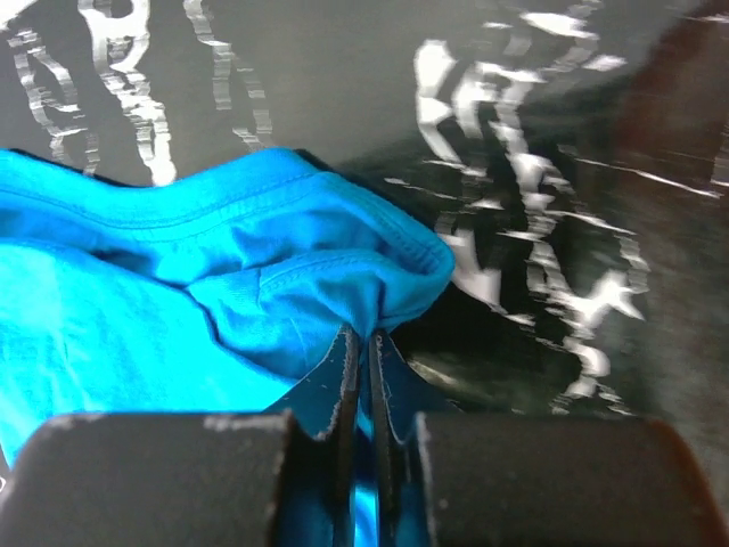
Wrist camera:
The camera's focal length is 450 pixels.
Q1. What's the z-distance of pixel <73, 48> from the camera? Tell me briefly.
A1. Pixel <73, 48> appears at a camera distance of 16.5 cm.

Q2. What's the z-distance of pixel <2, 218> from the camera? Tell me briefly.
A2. Pixel <2, 218> appears at a camera distance of 18.4 cm.

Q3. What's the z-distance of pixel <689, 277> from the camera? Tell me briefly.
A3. Pixel <689, 277> appears at a camera distance of 12.0 cm.

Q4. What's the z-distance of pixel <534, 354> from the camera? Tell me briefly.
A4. Pixel <534, 354> appears at a camera distance of 13.8 cm.

